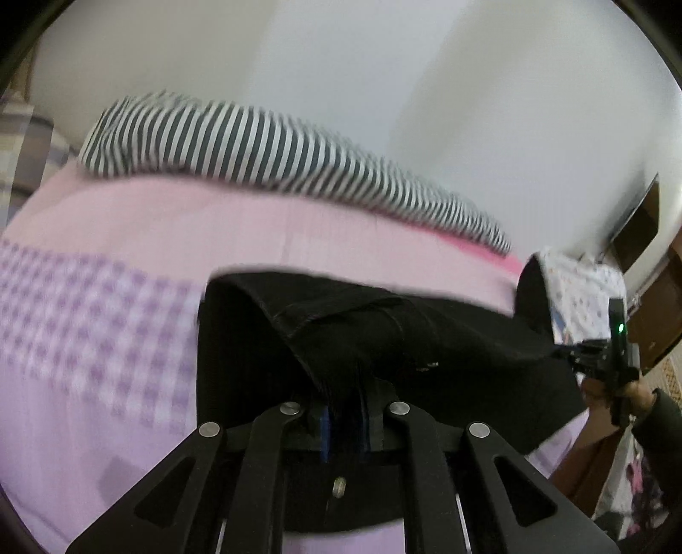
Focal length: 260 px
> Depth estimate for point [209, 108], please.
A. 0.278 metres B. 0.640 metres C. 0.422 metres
A
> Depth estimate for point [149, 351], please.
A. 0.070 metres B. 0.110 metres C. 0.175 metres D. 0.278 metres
C
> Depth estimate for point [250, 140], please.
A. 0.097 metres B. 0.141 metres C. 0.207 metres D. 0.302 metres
D
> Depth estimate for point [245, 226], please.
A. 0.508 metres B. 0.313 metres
B
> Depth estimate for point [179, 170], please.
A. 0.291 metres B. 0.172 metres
A
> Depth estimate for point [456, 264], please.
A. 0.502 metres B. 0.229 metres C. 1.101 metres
A
